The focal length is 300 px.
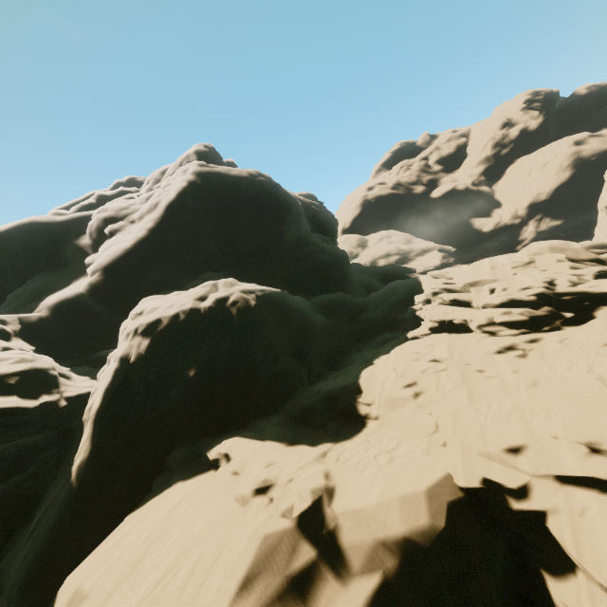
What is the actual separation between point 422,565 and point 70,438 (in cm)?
1560

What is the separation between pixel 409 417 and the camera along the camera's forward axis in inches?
411

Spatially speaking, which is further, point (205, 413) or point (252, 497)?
point (205, 413)

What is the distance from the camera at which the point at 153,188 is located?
1580 inches

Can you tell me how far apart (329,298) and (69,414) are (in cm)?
1681

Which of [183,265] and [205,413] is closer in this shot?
[205,413]

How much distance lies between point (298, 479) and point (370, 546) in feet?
7.60

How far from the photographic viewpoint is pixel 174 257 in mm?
25188

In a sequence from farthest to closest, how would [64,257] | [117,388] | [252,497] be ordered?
1. [64,257]
2. [117,388]
3. [252,497]

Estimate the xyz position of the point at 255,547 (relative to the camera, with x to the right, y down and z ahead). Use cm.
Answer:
(-110, 563, 700)

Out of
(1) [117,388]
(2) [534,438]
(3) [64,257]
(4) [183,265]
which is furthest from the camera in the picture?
(3) [64,257]

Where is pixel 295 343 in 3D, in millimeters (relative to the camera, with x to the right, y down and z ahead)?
(-462, 2310, 17391)

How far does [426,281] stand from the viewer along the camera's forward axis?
782 inches

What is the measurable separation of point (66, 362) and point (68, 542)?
12045 millimetres

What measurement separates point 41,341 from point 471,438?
2462 centimetres

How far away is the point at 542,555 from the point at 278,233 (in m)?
28.7

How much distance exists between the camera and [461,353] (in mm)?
11969

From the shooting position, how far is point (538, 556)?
667cm

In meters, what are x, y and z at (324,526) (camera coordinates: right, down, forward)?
(0.51, 5.38, 7.31)

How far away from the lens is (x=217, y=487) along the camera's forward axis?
954 centimetres

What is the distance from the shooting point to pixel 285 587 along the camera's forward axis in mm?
6543

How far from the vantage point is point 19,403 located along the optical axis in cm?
1140

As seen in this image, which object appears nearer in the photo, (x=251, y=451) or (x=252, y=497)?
(x=252, y=497)
